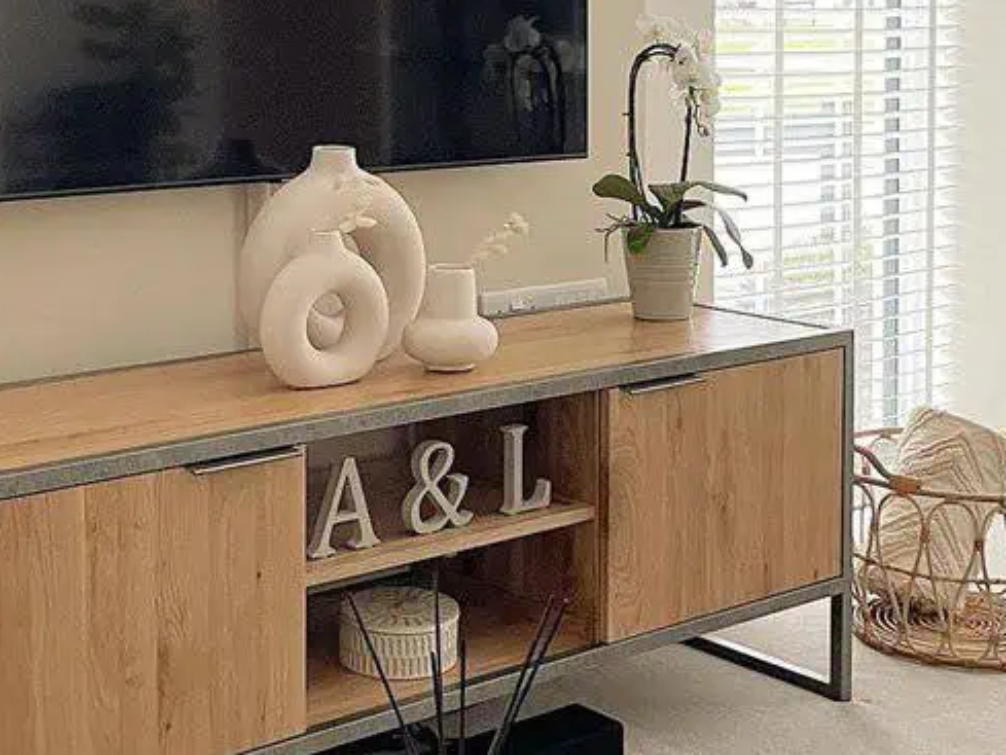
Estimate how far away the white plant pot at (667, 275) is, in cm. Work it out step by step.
Edges: (660, 228), (660, 323)
Physical size ≈ 16.6 cm
Apparent size = 323 - 228 = 95 px
Focal length ≈ 1950 px
Depth = focal length · physical size / apparent size = 1950 · 16.6 / 95 = 340.7 cm
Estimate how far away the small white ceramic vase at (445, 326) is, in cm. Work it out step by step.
Edges: (450, 265), (450, 373)
Physical size ≈ 16.4 cm
Apparent size = 373 - 265 = 108 px
Depth = focal length · physical size / apparent size = 1950 · 16.4 / 108 = 296.1 cm
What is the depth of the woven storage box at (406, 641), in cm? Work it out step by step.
Edges: (339, 634), (459, 634)
Physical size ≈ 17.9 cm
Apparent size = 459 - 339 = 120 px
Depth = focal length · physical size / apparent size = 1950 · 17.9 / 120 = 290.9 cm
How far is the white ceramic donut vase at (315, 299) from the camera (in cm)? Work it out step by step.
Edges: (331, 234), (331, 389)
Physical size ≈ 22.8 cm
Apparent size = 389 - 234 = 155 px
Depth = focal length · physical size / apparent size = 1950 · 22.8 / 155 = 286.8 cm
